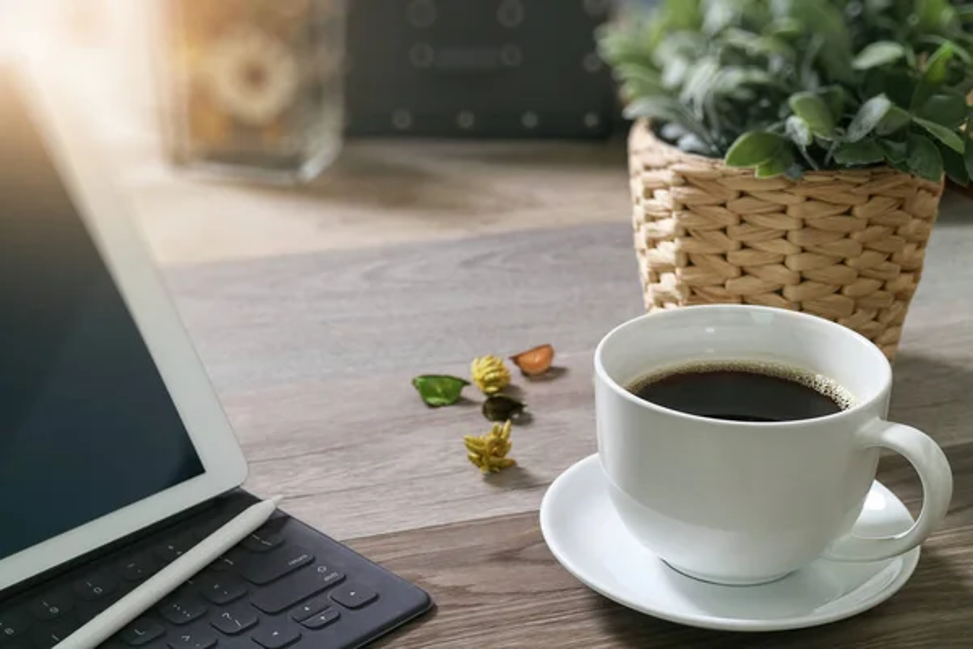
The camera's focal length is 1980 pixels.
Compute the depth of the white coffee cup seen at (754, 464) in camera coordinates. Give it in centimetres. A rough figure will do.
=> 65 cm
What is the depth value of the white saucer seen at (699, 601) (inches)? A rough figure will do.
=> 27 in
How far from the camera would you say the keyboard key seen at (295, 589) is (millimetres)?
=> 698 mm
